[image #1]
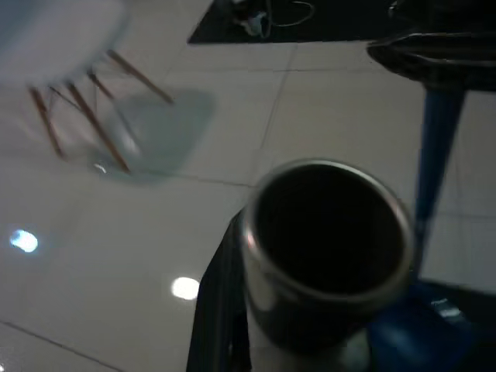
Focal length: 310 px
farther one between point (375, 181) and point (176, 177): point (176, 177)
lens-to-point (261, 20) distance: 106 centimetres
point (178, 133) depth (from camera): 90 centimetres
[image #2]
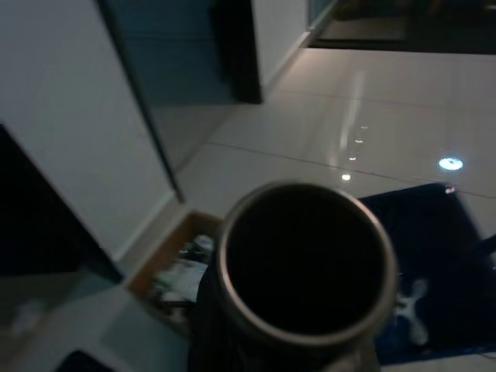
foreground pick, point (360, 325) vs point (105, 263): point (360, 325)
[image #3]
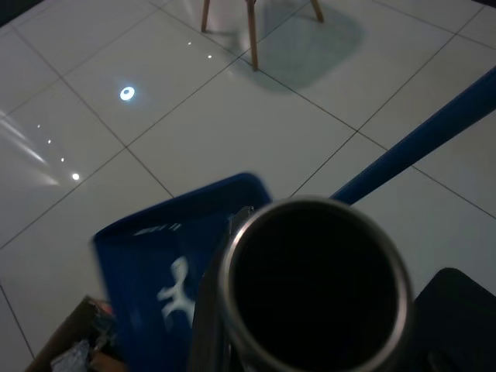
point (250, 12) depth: 85 centimetres
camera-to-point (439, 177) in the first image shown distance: 19 centimetres
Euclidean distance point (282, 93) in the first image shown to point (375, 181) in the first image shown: 89 centimetres
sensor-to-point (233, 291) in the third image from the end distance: 6 centimetres
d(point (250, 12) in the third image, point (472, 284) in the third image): 82 centimetres
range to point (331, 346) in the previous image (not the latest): 7 centimetres
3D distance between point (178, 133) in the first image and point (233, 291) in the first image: 88 centimetres
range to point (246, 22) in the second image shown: 105 centimetres
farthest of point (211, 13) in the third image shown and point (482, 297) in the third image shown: point (211, 13) in the third image shown
